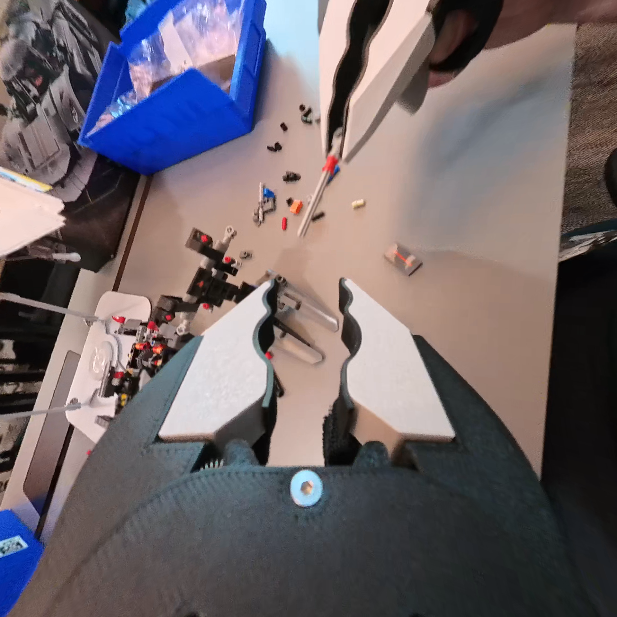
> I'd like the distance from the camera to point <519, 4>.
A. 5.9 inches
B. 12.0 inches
A
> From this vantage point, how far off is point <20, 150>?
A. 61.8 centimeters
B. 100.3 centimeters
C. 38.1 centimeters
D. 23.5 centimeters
C
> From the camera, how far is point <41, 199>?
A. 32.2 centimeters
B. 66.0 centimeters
A
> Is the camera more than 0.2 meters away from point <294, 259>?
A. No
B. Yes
B
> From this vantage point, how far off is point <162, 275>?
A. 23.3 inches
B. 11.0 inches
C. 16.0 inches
C
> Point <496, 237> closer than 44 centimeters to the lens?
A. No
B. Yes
B
